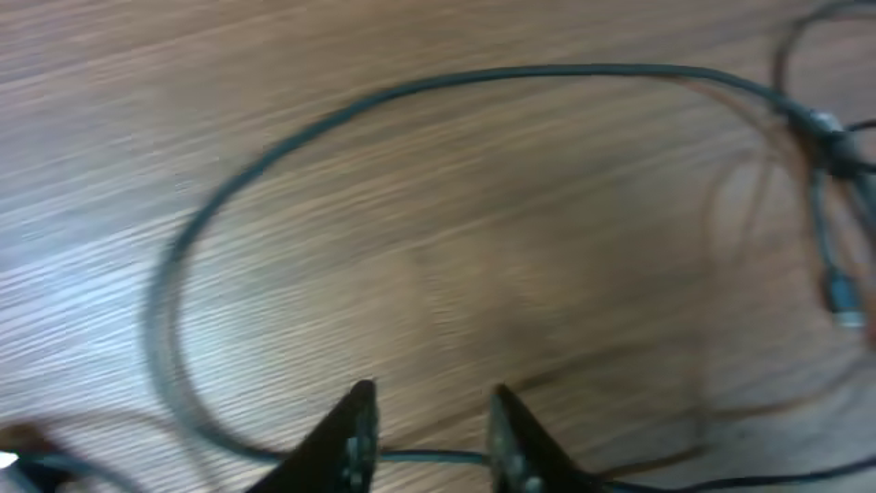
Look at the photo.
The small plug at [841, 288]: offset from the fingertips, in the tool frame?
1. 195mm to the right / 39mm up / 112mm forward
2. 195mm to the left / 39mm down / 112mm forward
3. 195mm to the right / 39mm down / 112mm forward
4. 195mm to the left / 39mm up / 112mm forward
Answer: 3. 195mm to the right / 39mm down / 112mm forward
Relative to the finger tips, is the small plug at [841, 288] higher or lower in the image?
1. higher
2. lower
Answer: 1. higher
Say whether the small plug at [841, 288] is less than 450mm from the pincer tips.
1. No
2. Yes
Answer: 2. Yes
